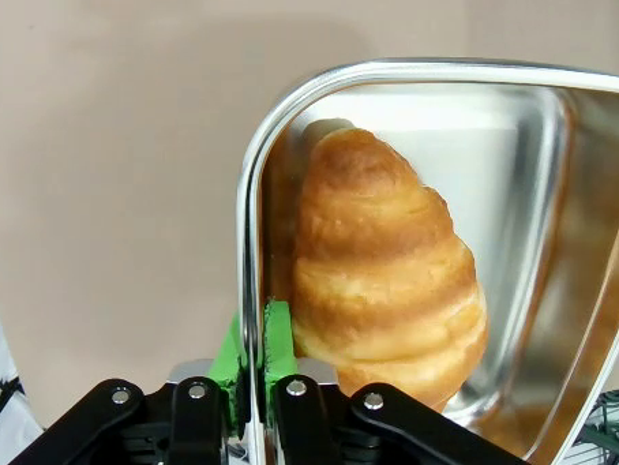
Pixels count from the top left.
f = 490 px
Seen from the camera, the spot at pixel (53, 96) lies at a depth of 12 inches.
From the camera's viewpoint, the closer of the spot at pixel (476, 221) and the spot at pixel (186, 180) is the spot at pixel (476, 221).
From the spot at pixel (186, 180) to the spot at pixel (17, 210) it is 6 inches.
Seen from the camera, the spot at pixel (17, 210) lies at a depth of 13 inches.
